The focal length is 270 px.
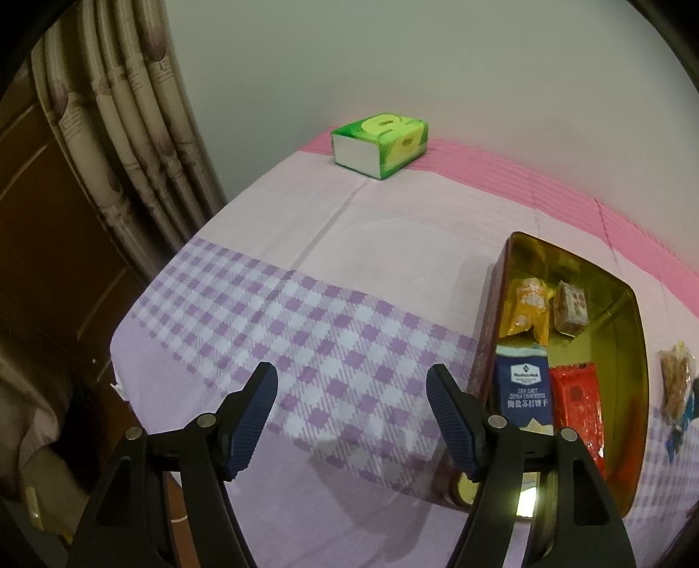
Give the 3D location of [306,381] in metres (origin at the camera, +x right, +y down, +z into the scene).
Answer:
(-0.034, 0.066, 0.199)

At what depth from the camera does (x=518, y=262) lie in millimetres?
240

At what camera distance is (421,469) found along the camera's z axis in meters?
0.16

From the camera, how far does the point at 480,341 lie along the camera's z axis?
7.95 inches

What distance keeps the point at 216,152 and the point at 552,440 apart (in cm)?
100.6

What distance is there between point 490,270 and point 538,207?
184 mm

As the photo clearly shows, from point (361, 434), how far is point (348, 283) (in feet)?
0.45

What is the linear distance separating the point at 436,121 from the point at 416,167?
5.74 inches

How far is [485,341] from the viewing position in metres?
0.18

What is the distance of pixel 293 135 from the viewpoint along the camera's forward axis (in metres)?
0.58

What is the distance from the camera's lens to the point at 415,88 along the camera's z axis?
14.87 inches

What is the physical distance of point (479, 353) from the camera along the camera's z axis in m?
0.19

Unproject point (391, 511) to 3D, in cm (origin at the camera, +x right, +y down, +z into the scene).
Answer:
(2.8, 14.8, 13.9)

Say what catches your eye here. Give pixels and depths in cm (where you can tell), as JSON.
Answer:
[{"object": "green tissue pack", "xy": [378, 146], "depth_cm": 31.8}, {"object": "red packet", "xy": [577, 413]}, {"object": "wooden door", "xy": [47, 227]}, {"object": "gold tin", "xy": [635, 349]}, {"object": "pink-and-purple checked cloth", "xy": [331, 349], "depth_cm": 21.3}]

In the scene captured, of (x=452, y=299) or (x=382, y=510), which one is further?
(x=452, y=299)

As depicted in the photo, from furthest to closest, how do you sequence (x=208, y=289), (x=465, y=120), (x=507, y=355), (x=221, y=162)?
(x=221, y=162) → (x=465, y=120) → (x=208, y=289) → (x=507, y=355)

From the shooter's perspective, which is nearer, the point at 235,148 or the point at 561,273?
the point at 561,273

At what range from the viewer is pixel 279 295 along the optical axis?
0.819 feet
